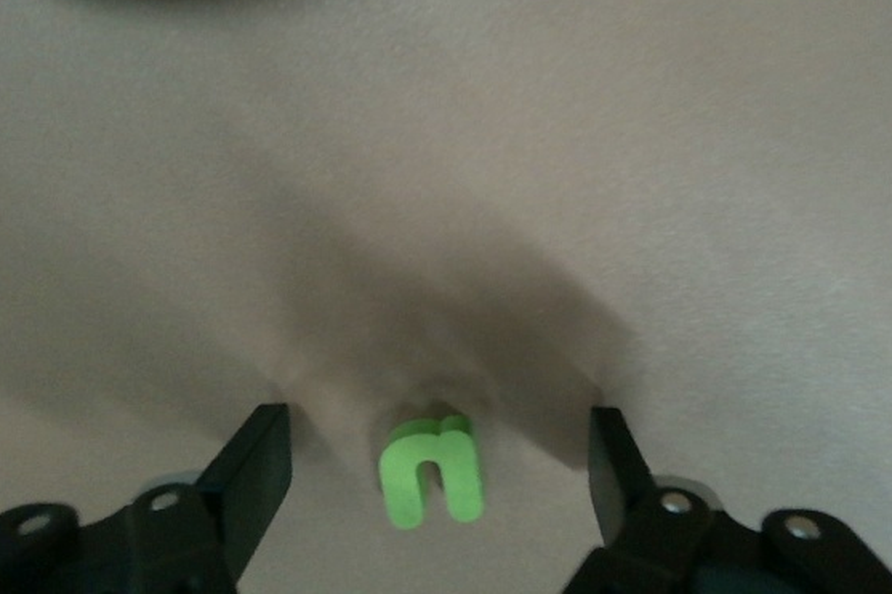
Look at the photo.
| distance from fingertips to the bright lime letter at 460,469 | 2.0 cm |
